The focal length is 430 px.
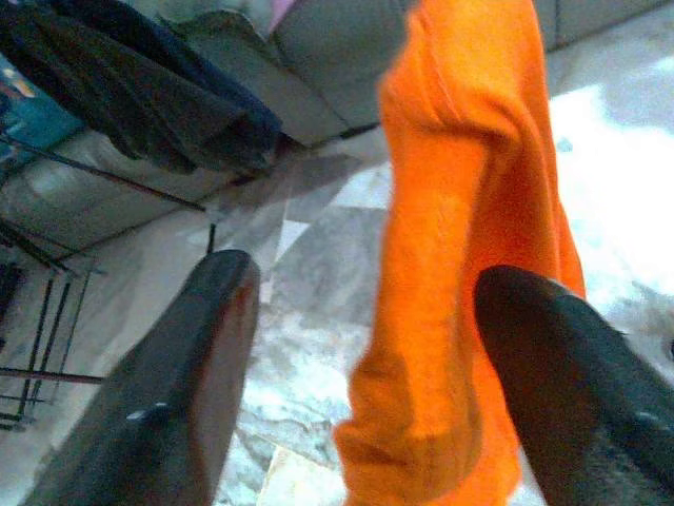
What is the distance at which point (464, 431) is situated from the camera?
102 mm

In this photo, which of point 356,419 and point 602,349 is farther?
point 356,419

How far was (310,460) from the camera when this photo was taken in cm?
89.3

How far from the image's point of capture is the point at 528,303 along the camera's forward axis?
0.263ft

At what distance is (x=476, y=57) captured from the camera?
0.087 meters

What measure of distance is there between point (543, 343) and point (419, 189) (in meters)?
0.039

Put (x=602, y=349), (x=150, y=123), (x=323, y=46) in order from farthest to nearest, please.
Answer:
(x=323, y=46)
(x=150, y=123)
(x=602, y=349)

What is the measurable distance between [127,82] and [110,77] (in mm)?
48

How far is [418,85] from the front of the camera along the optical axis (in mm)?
89

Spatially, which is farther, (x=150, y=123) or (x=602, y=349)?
(x=150, y=123)

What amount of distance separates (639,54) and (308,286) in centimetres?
93.4

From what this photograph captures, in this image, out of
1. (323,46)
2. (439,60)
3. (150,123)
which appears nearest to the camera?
(439,60)

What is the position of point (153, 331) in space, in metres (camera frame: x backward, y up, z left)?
(-0.067, -0.013, 0.030)

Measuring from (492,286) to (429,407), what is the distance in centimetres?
3.0

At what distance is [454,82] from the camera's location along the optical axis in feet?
0.281

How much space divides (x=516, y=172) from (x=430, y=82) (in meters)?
0.030

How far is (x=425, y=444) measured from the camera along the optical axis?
3.76 inches

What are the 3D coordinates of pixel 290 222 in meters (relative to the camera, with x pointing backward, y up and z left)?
(-1.213, 0.085, 0.146)

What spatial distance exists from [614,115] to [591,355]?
1.058 metres

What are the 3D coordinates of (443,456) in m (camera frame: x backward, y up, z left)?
(-0.098, -0.048, -0.024)

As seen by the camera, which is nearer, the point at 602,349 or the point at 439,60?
the point at 602,349

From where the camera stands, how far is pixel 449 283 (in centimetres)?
9.2

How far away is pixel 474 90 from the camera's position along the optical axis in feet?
0.279
